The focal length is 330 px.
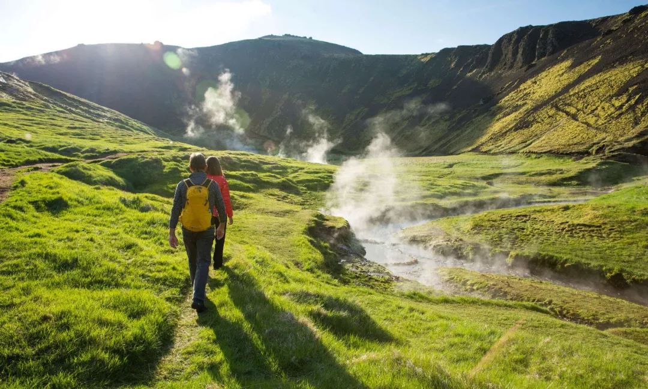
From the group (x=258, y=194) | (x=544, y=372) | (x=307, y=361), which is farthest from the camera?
(x=258, y=194)

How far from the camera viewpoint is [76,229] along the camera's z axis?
38.7 feet

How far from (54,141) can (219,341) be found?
60.1 metres

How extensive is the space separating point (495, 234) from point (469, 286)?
12.5 m

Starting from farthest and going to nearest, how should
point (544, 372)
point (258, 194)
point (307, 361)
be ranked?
point (258, 194)
point (544, 372)
point (307, 361)

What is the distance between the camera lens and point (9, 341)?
18.4 ft

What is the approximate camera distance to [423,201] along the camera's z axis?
46125 millimetres

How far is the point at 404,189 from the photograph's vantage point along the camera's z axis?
5403 cm

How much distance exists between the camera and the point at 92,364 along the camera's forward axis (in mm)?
5574

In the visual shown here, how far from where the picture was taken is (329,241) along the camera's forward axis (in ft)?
82.6

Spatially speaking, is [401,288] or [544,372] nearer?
[544,372]

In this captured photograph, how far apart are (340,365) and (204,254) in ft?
14.7

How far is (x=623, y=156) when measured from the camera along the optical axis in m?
74.7

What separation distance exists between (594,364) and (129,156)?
48.5 meters

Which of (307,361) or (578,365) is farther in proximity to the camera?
(578,365)

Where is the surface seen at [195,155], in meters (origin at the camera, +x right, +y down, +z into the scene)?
(-3.57, -1.10, 9.22)

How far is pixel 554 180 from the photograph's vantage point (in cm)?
6247

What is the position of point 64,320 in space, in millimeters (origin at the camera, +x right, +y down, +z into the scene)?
(-4934, 2390, 6285)

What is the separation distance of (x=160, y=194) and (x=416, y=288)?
25.9 metres

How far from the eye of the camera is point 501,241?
29.5 metres

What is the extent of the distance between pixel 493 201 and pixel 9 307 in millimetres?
49352

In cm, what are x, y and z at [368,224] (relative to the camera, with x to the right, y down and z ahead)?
(504, 346, 3778)

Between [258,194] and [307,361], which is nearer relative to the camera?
[307,361]
